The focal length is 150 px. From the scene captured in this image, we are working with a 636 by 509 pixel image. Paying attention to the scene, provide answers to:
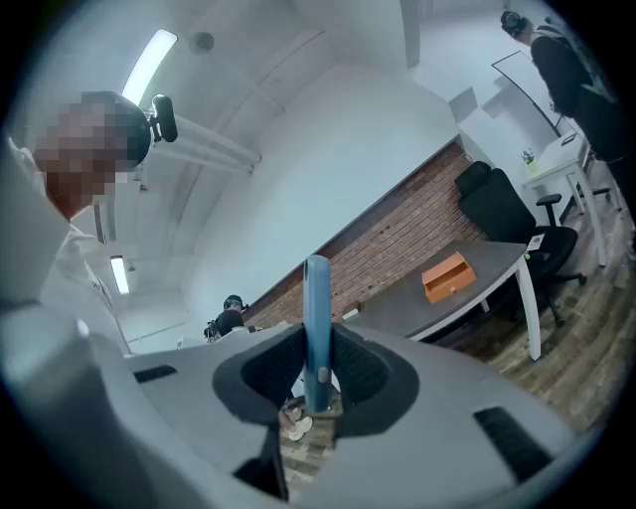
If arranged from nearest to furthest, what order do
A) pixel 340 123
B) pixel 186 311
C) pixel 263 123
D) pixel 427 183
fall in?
1. pixel 427 183
2. pixel 340 123
3. pixel 263 123
4. pixel 186 311

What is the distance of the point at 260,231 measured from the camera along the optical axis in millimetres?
1675

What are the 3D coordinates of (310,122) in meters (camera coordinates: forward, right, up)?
(1.315, -0.077, 1.394)

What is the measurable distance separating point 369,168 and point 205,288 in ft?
10.58

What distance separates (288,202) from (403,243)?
1.18 meters

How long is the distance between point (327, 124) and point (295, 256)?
1.40 metres

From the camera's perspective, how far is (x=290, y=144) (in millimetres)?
1429

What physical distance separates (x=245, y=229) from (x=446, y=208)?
2.15 meters

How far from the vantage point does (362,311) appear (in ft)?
3.79

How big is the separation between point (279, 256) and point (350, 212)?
2.845 ft

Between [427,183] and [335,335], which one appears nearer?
[335,335]

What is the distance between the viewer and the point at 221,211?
200.5 centimetres

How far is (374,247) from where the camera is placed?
131.6cm

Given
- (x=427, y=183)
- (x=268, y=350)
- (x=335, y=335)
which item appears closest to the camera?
(x=268, y=350)

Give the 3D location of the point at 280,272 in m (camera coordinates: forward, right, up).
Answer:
(1.608, -0.405, -0.226)

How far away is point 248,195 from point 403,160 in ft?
5.66

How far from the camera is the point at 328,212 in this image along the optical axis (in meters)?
1.32

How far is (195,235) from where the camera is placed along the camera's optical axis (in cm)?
236.7

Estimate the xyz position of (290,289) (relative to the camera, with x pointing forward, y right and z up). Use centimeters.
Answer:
(174.0, -32.2, -44.8)

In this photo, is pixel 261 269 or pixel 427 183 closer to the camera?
pixel 427 183

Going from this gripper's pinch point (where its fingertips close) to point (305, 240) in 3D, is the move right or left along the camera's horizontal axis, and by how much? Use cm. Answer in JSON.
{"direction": "left", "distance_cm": 11.1}

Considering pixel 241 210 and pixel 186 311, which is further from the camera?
pixel 186 311

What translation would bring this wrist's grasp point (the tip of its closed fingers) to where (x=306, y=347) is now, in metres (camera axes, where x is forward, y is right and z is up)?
(-0.011, -0.001, -0.014)

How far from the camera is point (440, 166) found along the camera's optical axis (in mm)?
989

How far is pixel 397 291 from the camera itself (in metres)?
1.04

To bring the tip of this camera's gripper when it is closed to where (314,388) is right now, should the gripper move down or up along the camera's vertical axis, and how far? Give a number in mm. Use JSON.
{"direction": "down", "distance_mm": 45}

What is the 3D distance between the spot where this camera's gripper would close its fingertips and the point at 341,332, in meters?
0.03
